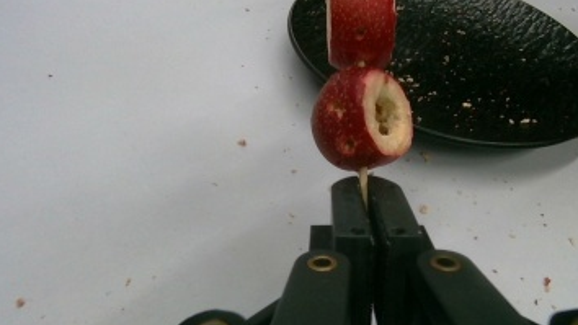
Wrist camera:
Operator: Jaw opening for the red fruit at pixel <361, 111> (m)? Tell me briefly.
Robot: It's about 0.024 m across.
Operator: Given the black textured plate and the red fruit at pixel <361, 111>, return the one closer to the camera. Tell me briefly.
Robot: The red fruit, I think.
